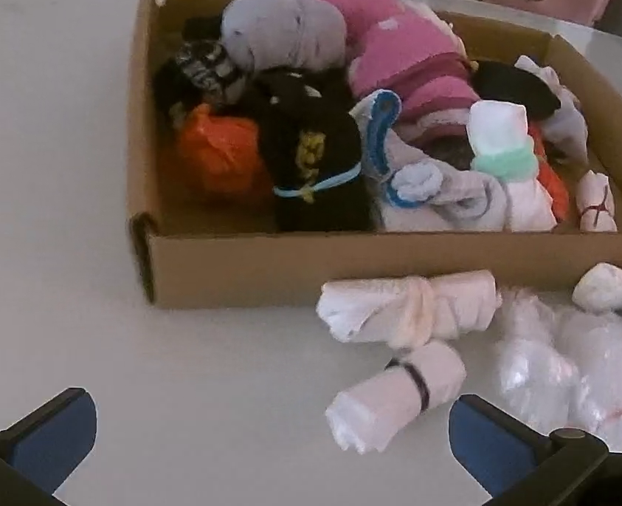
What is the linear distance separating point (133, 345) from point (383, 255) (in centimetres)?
10.3

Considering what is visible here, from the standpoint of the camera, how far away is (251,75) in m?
0.274

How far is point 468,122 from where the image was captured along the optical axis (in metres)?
0.259

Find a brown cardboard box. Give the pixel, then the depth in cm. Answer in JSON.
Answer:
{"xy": [426, 262], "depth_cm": 22.2}

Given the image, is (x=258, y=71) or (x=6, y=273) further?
(x=258, y=71)

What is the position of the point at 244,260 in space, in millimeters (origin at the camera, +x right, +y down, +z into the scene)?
(-24, 3, 202)

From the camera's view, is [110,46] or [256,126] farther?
[110,46]

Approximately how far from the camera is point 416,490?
18.7cm

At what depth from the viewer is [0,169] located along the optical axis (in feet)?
0.847

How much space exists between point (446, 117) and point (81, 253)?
0.191 meters

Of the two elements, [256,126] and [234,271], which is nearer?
[234,271]

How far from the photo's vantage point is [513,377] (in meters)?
0.203

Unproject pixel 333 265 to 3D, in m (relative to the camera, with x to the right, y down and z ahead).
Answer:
(0.009, 0.005, 0.213)

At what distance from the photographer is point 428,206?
24.1cm

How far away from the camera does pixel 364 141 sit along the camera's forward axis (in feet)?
0.796

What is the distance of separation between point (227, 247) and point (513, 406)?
12.9 centimetres

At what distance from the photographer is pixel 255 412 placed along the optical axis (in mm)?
198

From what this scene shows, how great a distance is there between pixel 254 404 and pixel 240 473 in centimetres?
2.8
